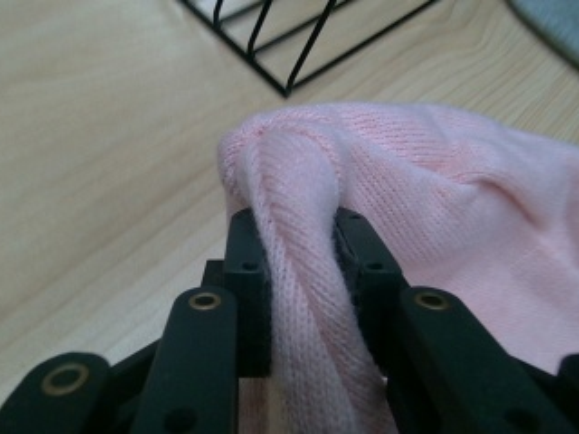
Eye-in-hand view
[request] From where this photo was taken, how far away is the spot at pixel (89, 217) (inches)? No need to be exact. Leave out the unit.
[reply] 7
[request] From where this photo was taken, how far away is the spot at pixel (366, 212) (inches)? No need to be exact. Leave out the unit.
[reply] 5
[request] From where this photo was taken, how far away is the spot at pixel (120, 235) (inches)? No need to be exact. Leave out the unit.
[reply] 6
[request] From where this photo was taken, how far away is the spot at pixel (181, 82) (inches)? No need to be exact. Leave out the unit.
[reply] 8
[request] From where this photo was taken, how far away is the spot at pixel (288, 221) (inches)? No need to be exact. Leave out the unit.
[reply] 4
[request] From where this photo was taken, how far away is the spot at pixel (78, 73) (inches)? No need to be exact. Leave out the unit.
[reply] 8
